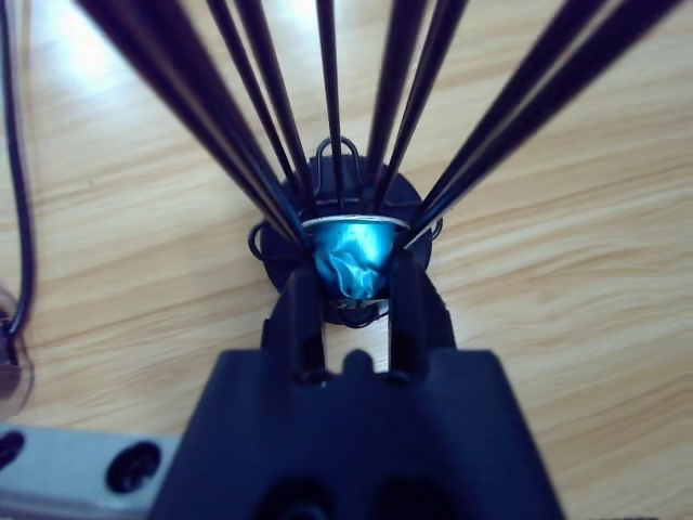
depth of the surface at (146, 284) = 21 cm
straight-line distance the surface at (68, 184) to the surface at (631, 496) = 43 cm
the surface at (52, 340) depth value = 20 cm
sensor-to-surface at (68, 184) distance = 21 cm
